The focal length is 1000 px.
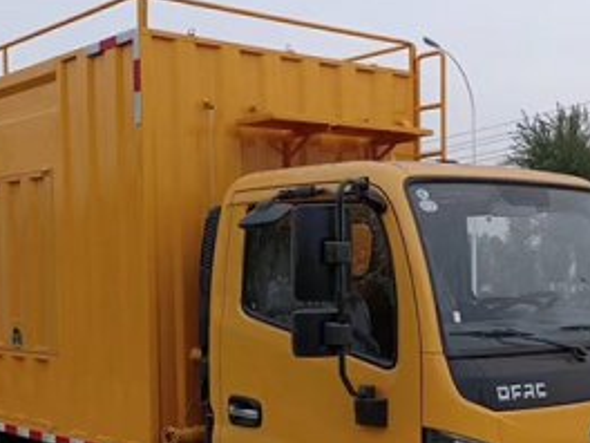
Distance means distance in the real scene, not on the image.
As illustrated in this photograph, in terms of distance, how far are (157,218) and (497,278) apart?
5.63 feet

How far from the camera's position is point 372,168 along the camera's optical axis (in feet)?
14.4

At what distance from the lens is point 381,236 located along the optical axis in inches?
167

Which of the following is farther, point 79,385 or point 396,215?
point 79,385

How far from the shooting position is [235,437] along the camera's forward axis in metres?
4.72

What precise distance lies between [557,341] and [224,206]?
66.2 inches

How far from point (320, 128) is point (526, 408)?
7.25 ft

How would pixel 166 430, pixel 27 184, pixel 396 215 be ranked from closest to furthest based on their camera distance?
1. pixel 396 215
2. pixel 166 430
3. pixel 27 184

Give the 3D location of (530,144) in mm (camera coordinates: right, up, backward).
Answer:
(10437, 3366, -46226)

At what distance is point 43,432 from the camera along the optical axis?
5817mm

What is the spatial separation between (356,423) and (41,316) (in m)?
2.49

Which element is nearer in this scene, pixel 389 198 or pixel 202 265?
pixel 389 198

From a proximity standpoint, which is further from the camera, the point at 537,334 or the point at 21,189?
the point at 21,189

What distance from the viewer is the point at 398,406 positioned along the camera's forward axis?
400 centimetres

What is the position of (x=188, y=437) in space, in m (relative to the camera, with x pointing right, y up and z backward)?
(-0.54, -1.10, -5.03)

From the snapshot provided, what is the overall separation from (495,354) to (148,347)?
70.6 inches

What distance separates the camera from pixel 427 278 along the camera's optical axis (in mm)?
4085

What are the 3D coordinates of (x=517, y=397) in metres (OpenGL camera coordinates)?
(0.87, -0.69, -3.98)

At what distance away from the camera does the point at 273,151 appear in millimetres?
5654

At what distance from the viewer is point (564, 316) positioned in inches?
178

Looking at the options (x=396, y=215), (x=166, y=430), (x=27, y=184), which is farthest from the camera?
(x=27, y=184)

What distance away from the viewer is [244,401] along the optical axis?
15.3ft

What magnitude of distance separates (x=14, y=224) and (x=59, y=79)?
3.28 feet
